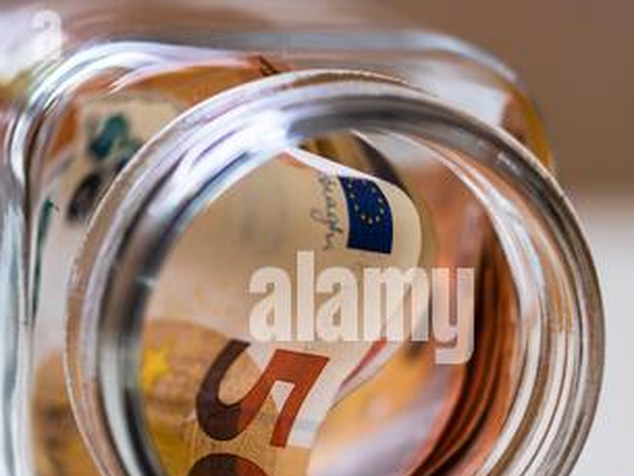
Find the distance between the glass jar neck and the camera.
The range from the camera to the glass jar neck is 350 millimetres.

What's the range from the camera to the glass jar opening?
The depth of the glass jar opening is 390 millimetres.

